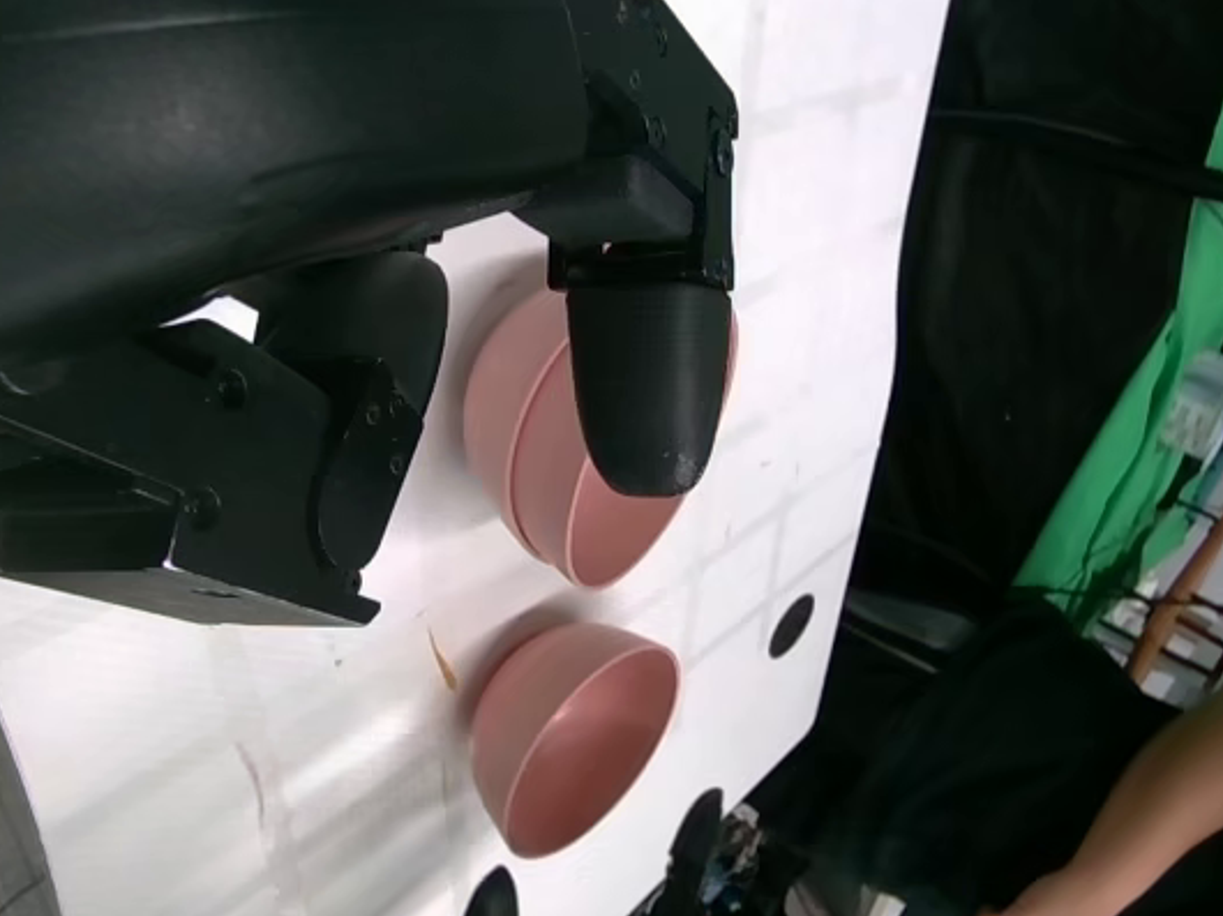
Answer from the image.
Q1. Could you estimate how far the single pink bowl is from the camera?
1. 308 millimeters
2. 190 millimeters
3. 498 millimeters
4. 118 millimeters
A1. 3

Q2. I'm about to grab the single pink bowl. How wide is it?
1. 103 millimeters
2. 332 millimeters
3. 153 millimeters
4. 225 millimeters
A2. 1

